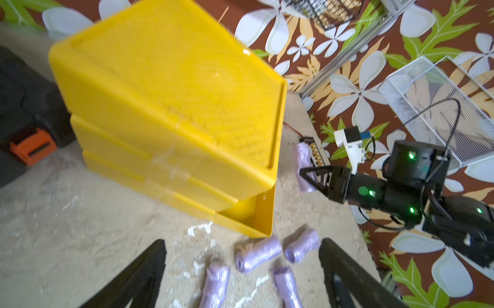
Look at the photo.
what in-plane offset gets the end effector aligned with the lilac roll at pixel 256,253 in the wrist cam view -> Right: 2.2 cm, then down: 23.3 cm
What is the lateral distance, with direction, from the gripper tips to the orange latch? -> Left: 27.0 cm
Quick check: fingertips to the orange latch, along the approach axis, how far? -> 14.4 cm
